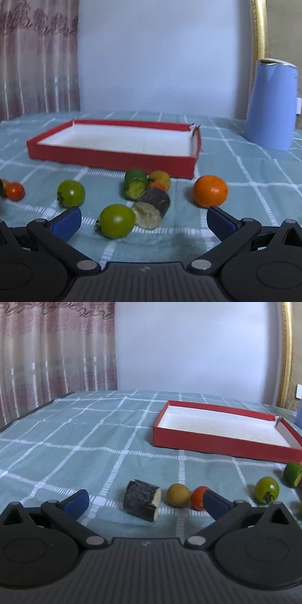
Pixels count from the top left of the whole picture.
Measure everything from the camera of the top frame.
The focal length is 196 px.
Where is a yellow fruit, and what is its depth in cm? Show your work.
Location: (161, 179)
Edges: (152, 172), (170, 184)
Size in the image = √((170 - 152)² + (184 - 172)²) = 22 px
Real size ≈ 2.8 cm
Distance from the camera = focal length × real size / size in the image = 196 × 2.8 / 22 = 24.9 cm
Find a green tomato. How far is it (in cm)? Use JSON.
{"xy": [116, 221], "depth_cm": 16.7}
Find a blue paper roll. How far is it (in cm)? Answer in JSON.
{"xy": [271, 105], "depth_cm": 38.2}
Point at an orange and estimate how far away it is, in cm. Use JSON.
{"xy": [210, 191], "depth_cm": 21.0}
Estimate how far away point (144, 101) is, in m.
1.209
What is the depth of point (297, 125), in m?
0.788
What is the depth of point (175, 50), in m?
1.007
